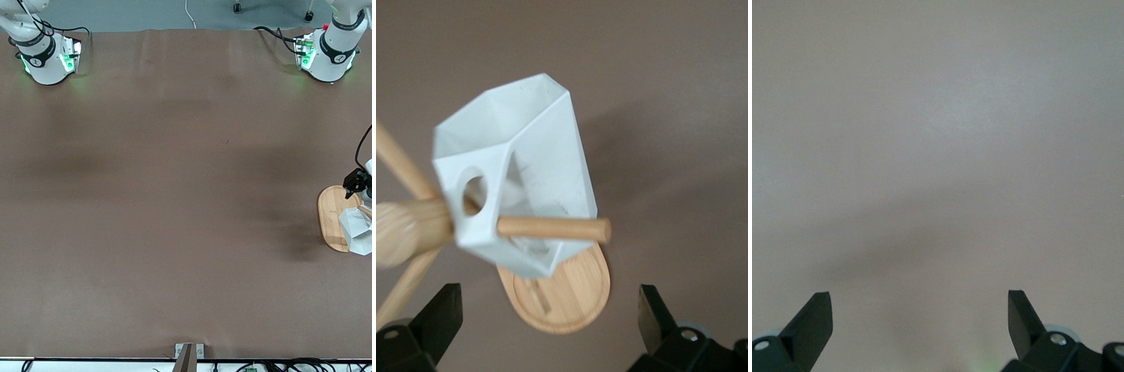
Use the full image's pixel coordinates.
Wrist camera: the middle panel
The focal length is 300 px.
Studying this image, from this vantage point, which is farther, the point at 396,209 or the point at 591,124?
the point at 591,124

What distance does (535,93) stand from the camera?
0.580ft

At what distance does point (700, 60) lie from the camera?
15.34 inches

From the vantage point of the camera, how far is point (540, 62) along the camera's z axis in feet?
1.320

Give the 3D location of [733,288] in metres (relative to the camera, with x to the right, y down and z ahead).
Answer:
(0.227, 0.136, 0.389)

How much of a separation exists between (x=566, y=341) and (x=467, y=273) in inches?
6.45

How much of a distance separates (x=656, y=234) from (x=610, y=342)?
6.22 inches

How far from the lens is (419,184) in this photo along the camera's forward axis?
0.504 feet

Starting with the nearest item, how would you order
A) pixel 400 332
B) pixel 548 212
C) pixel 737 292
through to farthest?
pixel 400 332 < pixel 548 212 < pixel 737 292

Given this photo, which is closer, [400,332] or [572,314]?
[400,332]

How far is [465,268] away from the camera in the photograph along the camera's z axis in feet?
1.346

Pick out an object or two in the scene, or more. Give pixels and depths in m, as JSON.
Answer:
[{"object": "cup", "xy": [544, 155], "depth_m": 0.155}, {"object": "peg", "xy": [552, 227], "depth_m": 0.127}]

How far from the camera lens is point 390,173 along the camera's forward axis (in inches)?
16.34

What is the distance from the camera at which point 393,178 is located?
0.415 metres

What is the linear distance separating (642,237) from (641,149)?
116mm

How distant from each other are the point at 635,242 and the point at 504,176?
29.7 centimetres

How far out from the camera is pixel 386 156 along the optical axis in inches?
5.78

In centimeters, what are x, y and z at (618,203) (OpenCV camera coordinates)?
(7.6, 2.3, 39.7)
